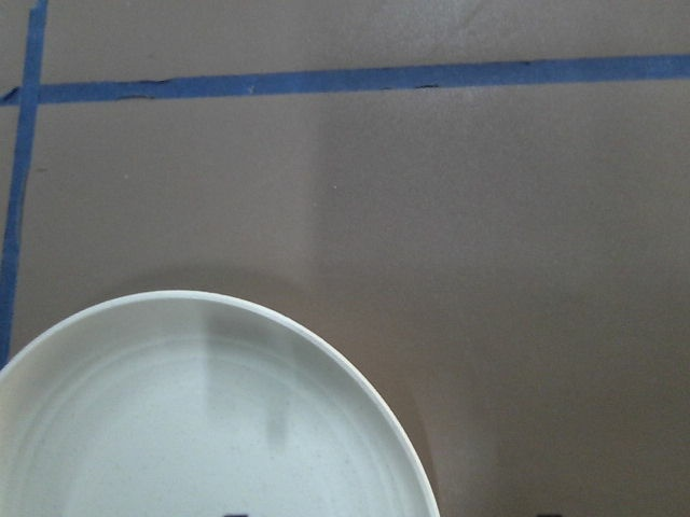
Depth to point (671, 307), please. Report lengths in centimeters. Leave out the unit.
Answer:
19
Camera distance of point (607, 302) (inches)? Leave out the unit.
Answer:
8
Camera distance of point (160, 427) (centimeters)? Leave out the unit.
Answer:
21
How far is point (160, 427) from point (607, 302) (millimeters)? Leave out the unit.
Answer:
190
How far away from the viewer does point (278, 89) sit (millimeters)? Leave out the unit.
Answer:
222
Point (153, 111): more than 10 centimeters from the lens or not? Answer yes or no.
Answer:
yes
